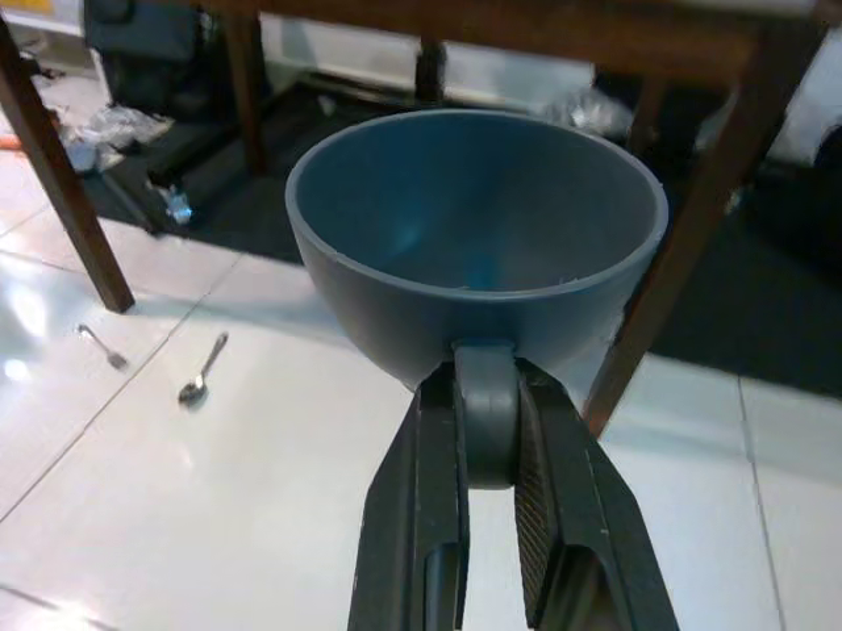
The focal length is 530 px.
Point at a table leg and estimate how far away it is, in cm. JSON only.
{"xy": [21, 104], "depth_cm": 75.9}
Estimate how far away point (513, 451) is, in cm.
9.0
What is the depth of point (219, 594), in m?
0.679
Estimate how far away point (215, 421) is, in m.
0.866
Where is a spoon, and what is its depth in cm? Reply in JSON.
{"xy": [194, 391], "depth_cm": 89.8}
